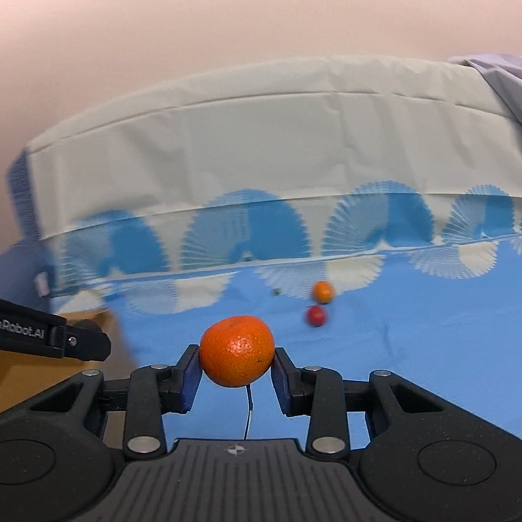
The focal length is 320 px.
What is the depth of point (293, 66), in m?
0.523
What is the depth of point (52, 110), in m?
0.672
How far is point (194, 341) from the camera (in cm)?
50.0
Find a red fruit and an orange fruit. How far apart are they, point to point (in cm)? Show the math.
Red fruit: pixel (315, 315), depth ≈ 47.5 cm
Orange fruit: pixel (236, 351), depth ≈ 12.3 cm
Offset in the image plane ≈ 12.4 cm
Depth offset = 47.5 − 12.3 = 35.2 cm
Distance = √(offset in the image plane² + depth offset²) = √(12.4² + 35.2²) = 37.3 cm
